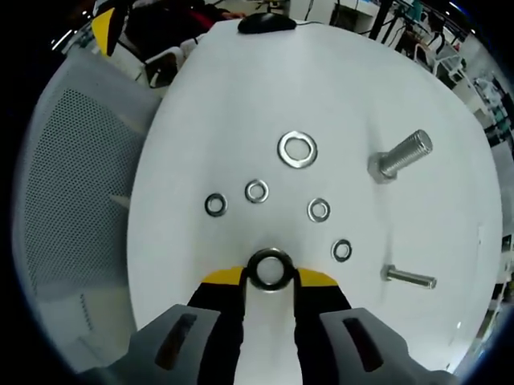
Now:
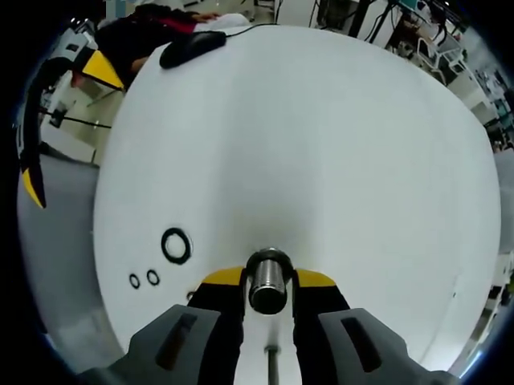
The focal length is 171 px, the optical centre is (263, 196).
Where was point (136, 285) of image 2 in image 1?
[218, 212]
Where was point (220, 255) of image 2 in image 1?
[343, 157]
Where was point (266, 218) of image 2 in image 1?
[370, 134]
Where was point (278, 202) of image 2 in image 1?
[374, 125]
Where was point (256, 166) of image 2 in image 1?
[354, 102]
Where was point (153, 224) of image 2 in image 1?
[264, 131]
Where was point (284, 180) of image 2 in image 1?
[373, 113]
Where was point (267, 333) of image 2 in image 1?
[385, 244]
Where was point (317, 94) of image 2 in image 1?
[374, 73]
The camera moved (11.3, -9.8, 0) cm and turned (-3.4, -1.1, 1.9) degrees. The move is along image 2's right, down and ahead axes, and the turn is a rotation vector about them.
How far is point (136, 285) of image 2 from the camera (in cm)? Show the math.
Match in image 1: (218, 212)
Lens distortion: too large to triangulate
Depth by eye ≈ 13.7 cm
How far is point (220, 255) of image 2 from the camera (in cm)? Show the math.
Match in image 1: (343, 157)
Lens distortion: too large to triangulate
Depth by eye ≈ 13.9 cm
